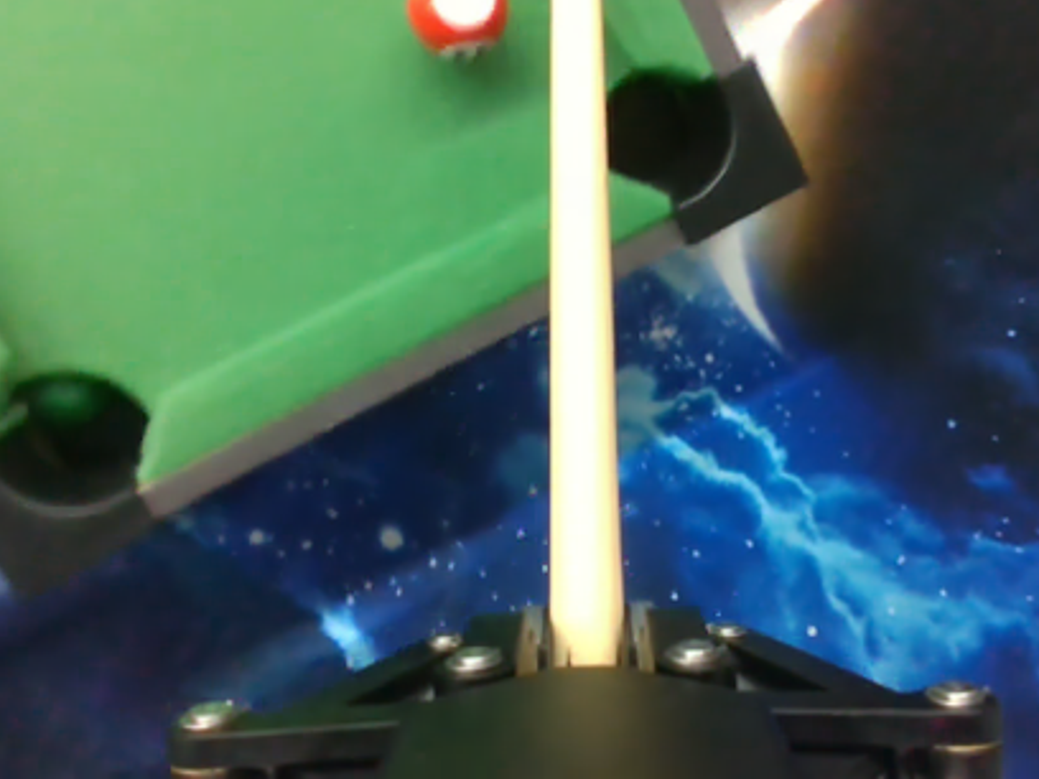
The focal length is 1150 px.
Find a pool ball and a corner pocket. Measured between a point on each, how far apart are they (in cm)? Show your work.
Pool ball: pixel (462, 3), depth ~ 27.3 cm
Corner pocket: pixel (660, 126), depth ~ 32.7 cm
Offset in the image plane ~ 5.4 cm
Depth offset = 32.7 - 27.3 = 5.4 cm
Distance = sqrt(offset in the image plane**2 + depth offset**2) = sqrt(5.4**2 + 5.4**2) = 7.6 cm
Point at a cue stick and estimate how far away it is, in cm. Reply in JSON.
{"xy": [584, 268], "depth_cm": 18.7}
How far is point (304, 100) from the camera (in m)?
0.299
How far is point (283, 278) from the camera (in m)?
0.302
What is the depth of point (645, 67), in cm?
30.3
